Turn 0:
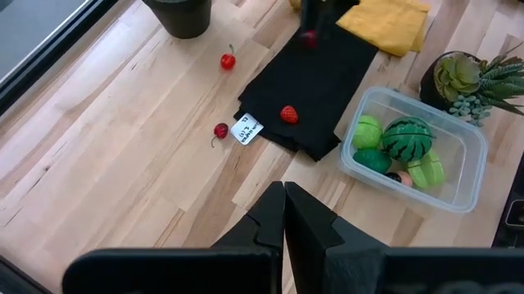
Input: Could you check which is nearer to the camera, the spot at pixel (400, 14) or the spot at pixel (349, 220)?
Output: the spot at pixel (349, 220)
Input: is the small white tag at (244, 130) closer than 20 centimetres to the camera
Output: no
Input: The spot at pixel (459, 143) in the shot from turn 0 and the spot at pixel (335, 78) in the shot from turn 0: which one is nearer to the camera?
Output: the spot at pixel (459, 143) in the shot from turn 0
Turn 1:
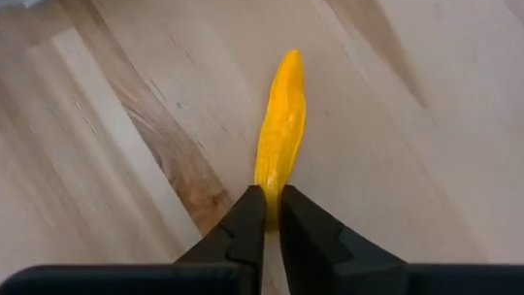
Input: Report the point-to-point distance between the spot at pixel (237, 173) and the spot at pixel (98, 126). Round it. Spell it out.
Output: five centimetres
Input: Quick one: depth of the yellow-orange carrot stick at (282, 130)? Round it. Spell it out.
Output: eleven centimetres
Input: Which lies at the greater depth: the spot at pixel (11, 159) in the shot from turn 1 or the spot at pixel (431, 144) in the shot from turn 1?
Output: the spot at pixel (431, 144) in the shot from turn 1
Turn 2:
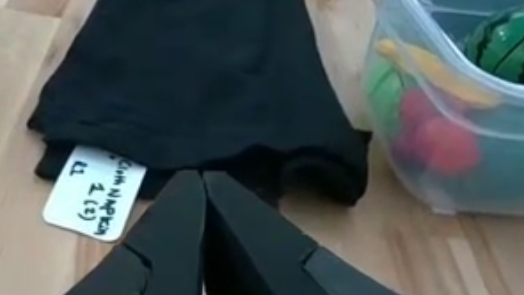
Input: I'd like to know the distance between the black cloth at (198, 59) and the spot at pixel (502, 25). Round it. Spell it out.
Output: sixteen centimetres
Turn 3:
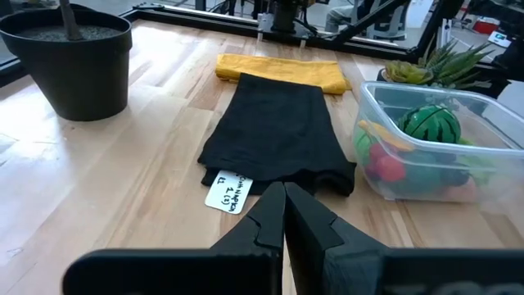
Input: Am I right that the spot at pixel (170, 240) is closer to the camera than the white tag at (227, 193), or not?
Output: yes
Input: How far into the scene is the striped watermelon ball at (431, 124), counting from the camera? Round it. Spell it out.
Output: twenty-eight centimetres
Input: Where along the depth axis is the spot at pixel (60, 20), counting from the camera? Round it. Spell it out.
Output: thirty-one centimetres
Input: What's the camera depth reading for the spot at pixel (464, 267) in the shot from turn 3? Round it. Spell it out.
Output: four centimetres
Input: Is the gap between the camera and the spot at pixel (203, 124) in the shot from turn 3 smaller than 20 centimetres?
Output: no
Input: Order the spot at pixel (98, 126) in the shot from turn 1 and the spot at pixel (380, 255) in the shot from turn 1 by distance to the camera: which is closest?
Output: the spot at pixel (380, 255) in the shot from turn 1
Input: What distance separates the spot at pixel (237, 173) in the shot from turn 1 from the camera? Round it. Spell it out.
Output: twelve centimetres
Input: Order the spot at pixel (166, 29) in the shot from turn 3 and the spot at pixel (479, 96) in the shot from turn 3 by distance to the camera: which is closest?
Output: the spot at pixel (479, 96) in the shot from turn 3
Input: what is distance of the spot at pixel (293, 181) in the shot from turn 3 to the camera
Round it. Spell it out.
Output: twenty-seven centimetres
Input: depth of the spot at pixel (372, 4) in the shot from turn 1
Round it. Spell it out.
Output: fourteen centimetres
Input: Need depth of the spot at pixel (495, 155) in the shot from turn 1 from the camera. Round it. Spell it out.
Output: fourteen centimetres
